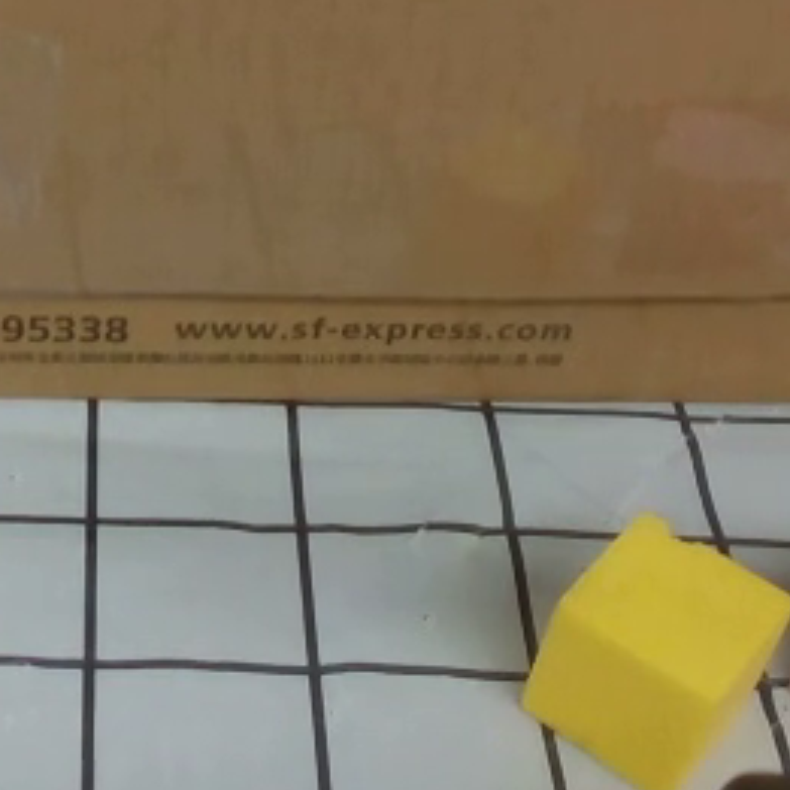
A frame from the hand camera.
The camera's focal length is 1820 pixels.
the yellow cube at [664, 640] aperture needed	39 millimetres
